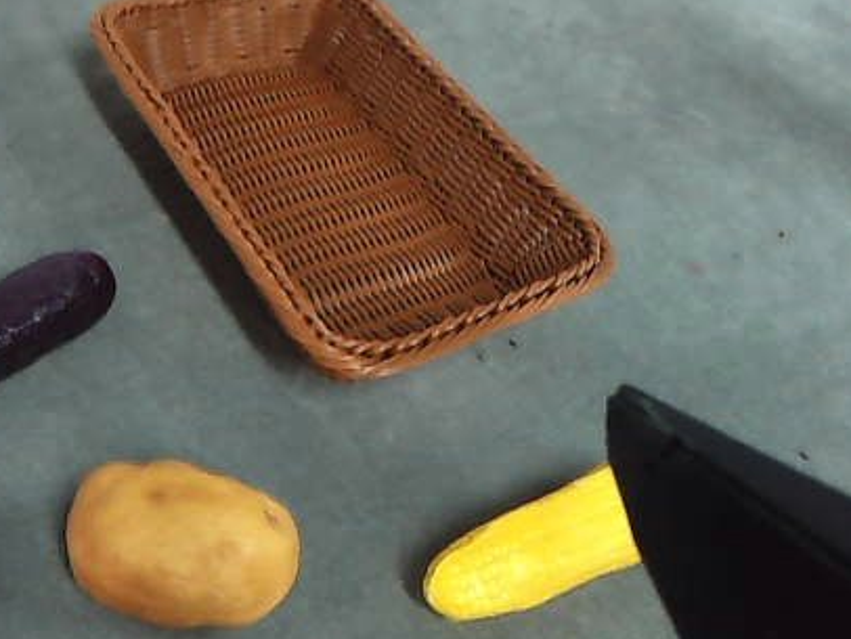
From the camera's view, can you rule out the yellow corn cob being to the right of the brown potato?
no

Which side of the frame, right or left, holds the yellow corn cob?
right

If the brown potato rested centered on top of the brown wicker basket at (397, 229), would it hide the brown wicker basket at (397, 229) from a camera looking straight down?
no

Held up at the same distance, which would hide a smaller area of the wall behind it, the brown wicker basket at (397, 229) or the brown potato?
the brown potato

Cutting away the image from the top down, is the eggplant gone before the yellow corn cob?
yes

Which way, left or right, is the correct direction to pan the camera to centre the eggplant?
left

